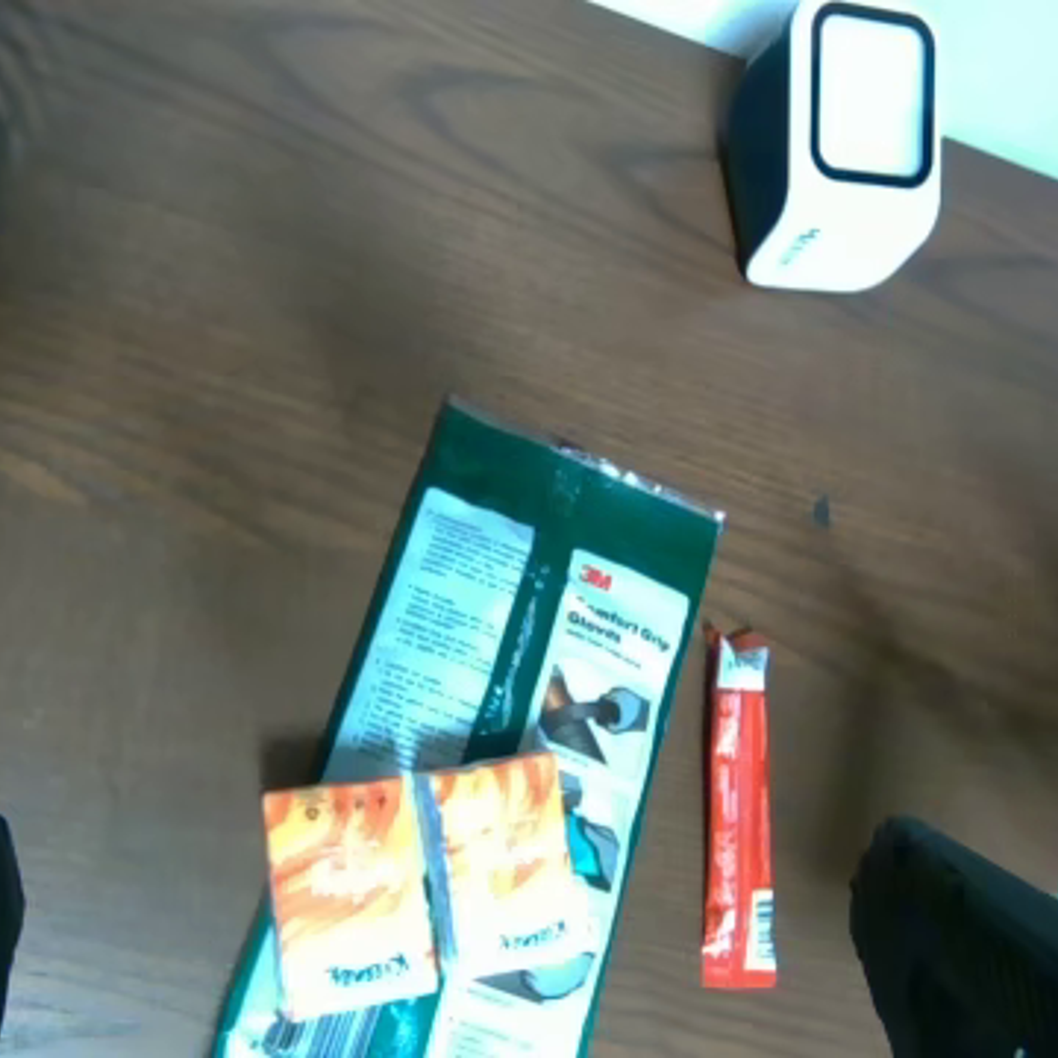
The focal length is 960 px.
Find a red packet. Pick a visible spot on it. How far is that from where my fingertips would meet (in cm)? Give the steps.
Where the fingertips would meet: pixel (422, 869), depth ≈ 9.5 cm
Red packet: pixel (739, 891), depth ≈ 39.8 cm
Forward = object depth − fingertip depth = 39.8 − 9.5 = 30.3 cm
Right of the fingertips ≈ 12.9 cm
Down from the fingertips ≈ 11.7 cm
Total distance = √(forward² + right² + down²) = √(30.3² + 12.9² + 11.7²) = 34.9 cm
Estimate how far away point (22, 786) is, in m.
0.35
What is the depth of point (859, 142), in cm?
45.9
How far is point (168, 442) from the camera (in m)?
0.40
